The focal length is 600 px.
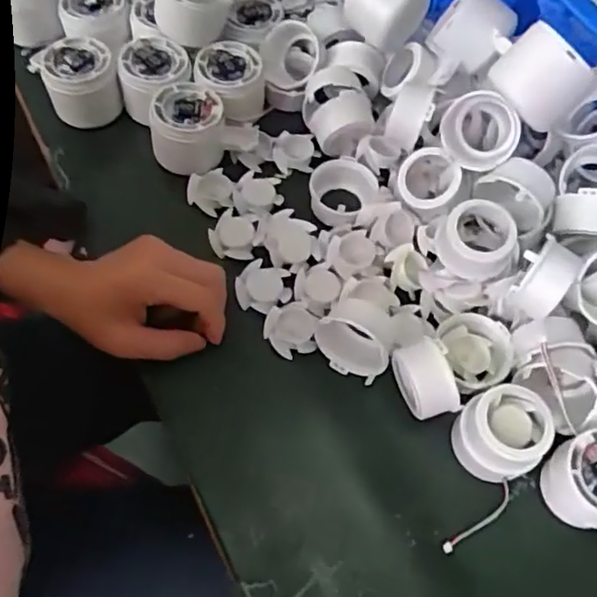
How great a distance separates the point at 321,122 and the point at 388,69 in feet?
0.261

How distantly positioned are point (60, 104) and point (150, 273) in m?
0.201

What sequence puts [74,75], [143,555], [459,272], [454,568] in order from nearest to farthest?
[454,568] → [459,272] → [74,75] → [143,555]

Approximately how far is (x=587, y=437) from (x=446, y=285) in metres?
0.133

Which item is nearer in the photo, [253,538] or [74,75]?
[253,538]

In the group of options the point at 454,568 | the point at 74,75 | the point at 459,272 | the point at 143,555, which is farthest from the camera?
the point at 143,555

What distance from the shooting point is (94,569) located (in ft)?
1.737

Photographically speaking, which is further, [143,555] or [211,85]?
[143,555]

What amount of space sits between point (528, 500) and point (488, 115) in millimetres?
292

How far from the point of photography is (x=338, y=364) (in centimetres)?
42.5

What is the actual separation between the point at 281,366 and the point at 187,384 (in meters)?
0.067

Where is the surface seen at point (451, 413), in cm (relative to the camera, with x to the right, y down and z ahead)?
(10.2, 7.7, 39.8)

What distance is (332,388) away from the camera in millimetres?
421

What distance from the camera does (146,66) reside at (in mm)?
479

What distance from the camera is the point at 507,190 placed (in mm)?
449

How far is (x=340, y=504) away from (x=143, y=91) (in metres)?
0.344

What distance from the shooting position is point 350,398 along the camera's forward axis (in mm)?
418

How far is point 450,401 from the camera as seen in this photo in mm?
390

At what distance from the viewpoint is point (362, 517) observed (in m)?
0.382

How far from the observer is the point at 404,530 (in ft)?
1.236

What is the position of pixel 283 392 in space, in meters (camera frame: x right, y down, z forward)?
(-0.010, 0.066, 0.418)

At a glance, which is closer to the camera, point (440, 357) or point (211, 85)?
point (440, 357)

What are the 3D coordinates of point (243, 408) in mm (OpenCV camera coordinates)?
(-38, 76, 413)
